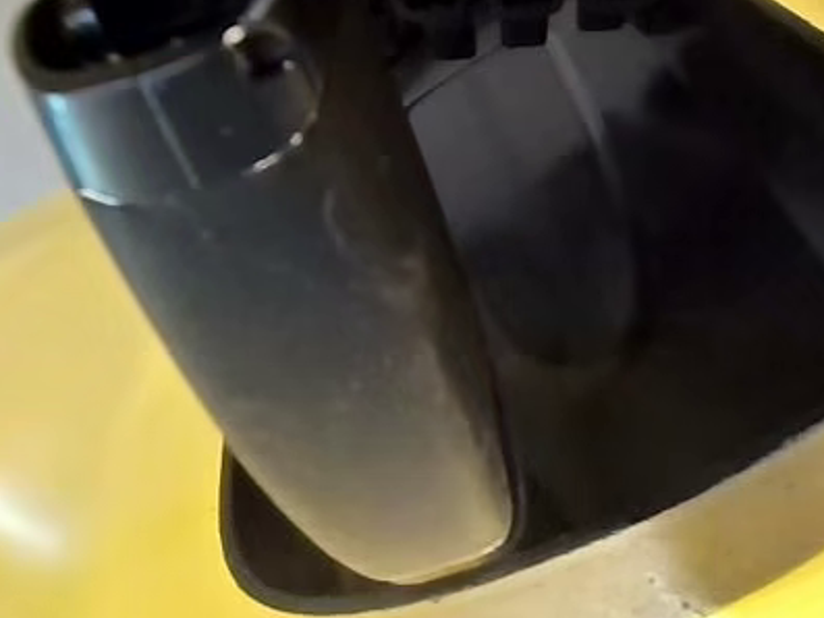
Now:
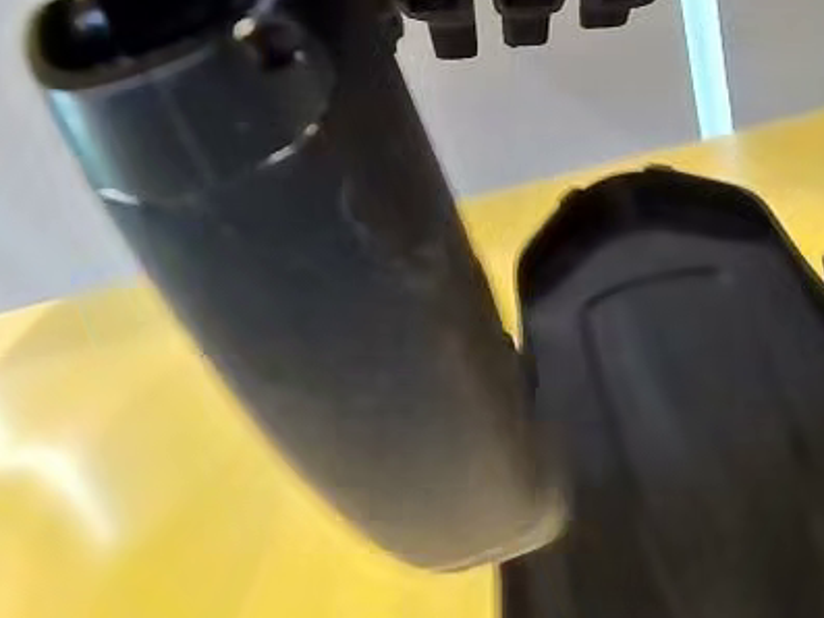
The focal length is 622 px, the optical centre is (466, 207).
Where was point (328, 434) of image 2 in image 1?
on the gripper
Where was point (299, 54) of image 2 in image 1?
on the gripper
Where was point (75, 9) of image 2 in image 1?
on the gripper
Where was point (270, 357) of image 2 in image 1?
on the gripper
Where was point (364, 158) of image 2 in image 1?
on the gripper
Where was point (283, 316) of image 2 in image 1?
on the gripper
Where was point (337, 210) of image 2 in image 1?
on the gripper
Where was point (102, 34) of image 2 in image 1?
on the gripper
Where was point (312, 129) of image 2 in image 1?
on the gripper
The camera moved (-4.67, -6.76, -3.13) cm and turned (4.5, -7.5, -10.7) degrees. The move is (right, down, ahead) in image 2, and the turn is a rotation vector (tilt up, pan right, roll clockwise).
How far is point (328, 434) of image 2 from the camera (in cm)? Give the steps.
In image 1: it moves with the camera, so can't triangulate
Depth ≈ 8.0 cm
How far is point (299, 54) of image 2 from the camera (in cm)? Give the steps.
In image 1: it moves with the camera, so can't triangulate
Depth ≈ 5.8 cm
